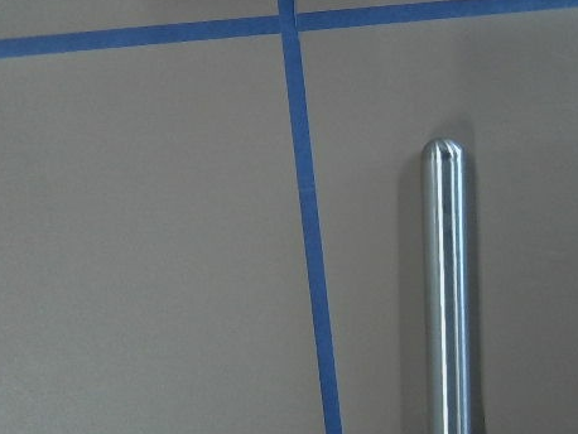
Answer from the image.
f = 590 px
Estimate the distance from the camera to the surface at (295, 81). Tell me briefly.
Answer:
Somewhere near 32.7 cm.
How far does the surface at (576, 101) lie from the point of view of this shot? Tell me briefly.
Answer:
Somewhere near 33.0 cm.
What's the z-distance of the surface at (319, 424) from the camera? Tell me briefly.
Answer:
About 34.9 cm.
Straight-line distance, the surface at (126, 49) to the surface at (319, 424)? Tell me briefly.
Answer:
It's about 24.0 cm.
